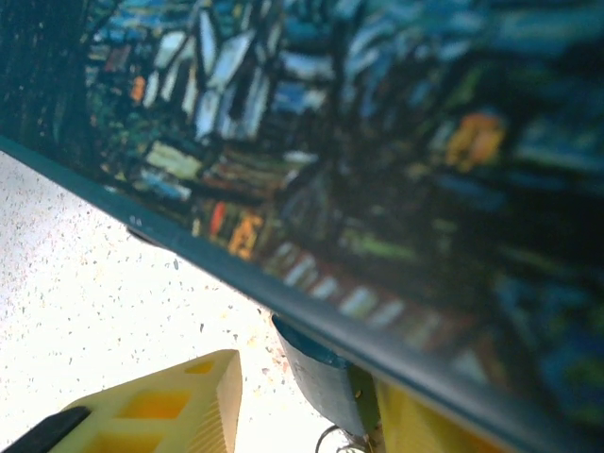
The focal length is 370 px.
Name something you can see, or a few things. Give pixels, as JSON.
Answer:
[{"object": "padlock", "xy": [331, 377]}]

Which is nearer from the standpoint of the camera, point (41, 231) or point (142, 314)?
point (142, 314)

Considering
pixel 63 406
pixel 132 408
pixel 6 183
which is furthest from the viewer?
pixel 6 183

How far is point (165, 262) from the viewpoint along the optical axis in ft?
0.510

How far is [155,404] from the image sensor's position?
0.073 m

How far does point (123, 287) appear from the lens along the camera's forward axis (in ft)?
0.562

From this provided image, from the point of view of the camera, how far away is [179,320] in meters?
0.146

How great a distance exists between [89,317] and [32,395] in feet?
0.245

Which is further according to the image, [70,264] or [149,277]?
[70,264]

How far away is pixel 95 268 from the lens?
188mm

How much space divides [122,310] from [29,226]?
0.132 metres

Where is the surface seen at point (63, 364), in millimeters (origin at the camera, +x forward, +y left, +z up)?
(195, 128, -72)

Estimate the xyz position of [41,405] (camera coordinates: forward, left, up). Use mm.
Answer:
(204, 146, -98)

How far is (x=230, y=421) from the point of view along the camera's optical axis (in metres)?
0.083

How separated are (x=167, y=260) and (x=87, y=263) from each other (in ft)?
0.227

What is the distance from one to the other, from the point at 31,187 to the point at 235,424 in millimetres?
250

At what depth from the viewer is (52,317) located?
0.209 metres

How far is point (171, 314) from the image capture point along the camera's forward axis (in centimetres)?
14.9
